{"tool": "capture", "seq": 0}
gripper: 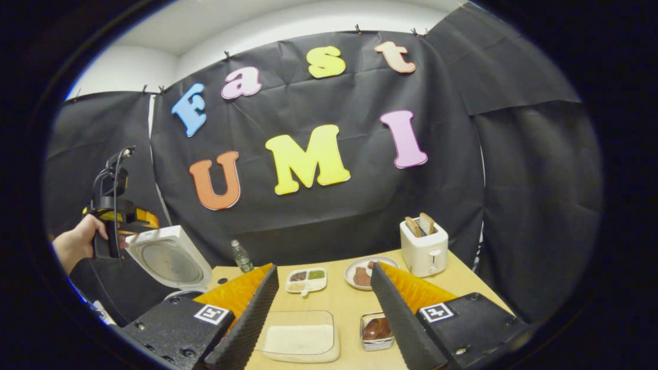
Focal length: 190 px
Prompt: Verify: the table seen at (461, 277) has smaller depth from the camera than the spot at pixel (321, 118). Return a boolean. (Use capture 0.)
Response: True

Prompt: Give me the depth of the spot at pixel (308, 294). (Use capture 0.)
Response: 54.4 centimetres

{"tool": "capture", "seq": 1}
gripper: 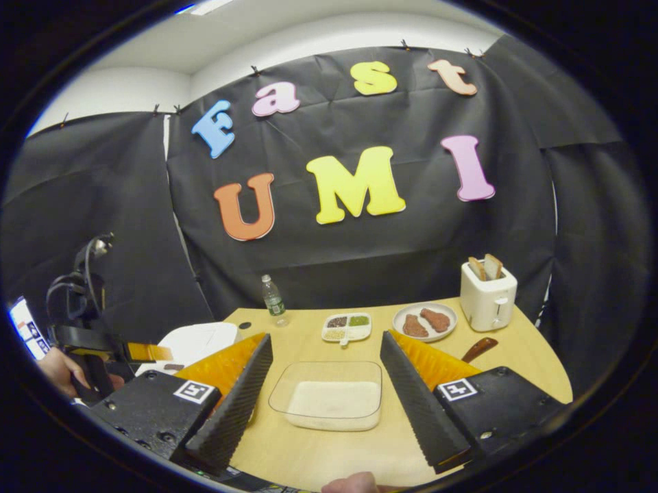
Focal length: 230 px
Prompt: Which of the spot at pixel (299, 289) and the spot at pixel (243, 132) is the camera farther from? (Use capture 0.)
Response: The spot at pixel (243, 132)

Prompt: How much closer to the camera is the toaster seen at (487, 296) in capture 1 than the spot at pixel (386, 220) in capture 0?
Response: 41.2 centimetres

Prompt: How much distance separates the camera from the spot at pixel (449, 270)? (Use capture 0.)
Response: 47.6 centimetres

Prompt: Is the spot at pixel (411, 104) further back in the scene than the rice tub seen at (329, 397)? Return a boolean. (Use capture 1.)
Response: True

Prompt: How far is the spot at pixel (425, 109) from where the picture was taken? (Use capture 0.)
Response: 79.7 centimetres

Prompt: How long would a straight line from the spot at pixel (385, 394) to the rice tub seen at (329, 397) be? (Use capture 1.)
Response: 12.0 centimetres

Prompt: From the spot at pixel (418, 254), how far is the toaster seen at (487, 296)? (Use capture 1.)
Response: 38.5 centimetres

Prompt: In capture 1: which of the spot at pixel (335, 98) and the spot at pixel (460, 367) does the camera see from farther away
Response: The spot at pixel (335, 98)

